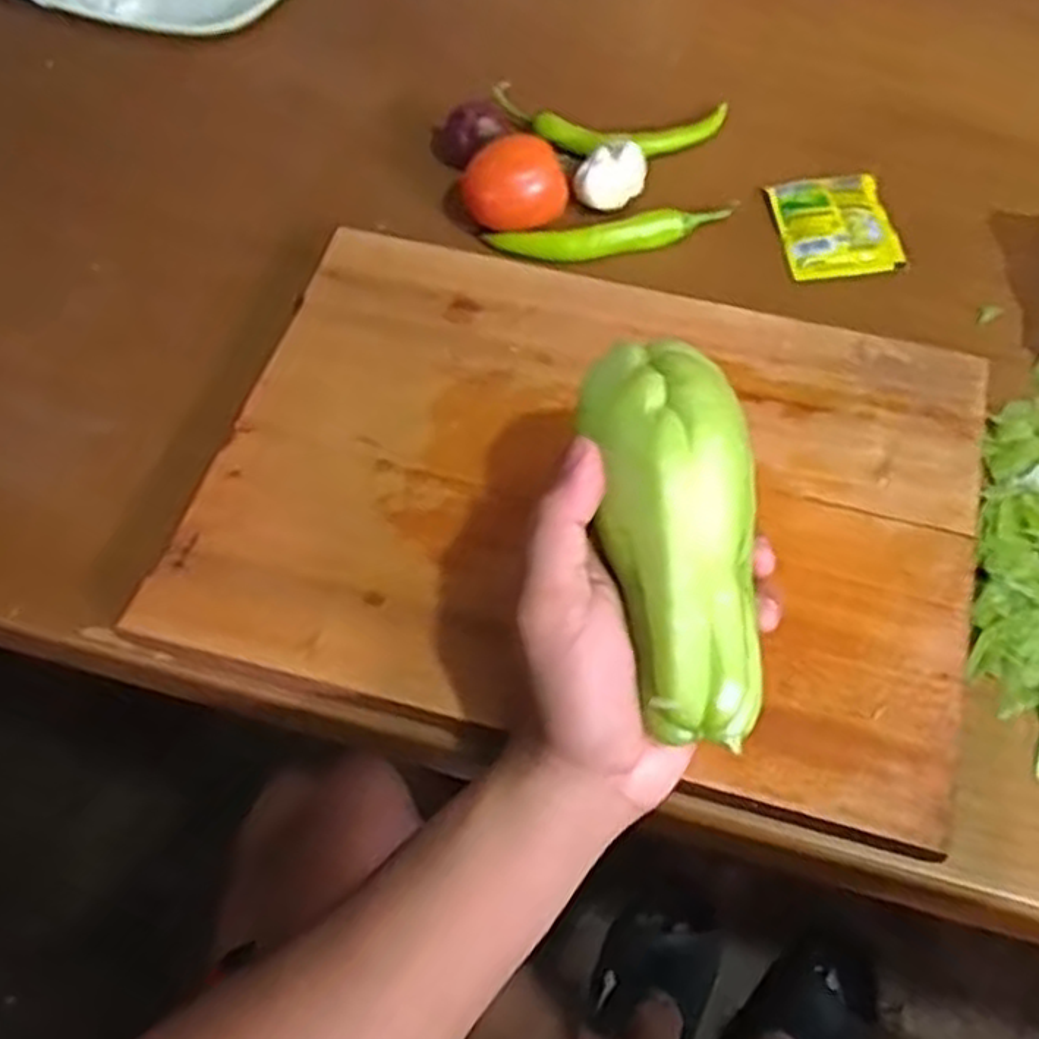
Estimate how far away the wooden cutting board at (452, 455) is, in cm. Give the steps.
Opposite edges: (125, 606), (951, 802)
True span ≈ 40.3 cm
Apparent span = √((951 − 125)² + (802 − 606)²) = 849 px
Focal length ≈ 980 px
Distance from the camera = focal length × true span / apparent span = 980 × 40.3 / 849 = 46.5 cm
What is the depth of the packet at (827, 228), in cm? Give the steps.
Opposite edges: (778, 237), (890, 220)
True span ≈ 6.7 cm
Apparent span = √((890 − 778)² + (237 − 220)²) = 113 px
Distance from the camera = focal length × true span / apparent span = 980 × 6.7 / 113 = 58.1 cm
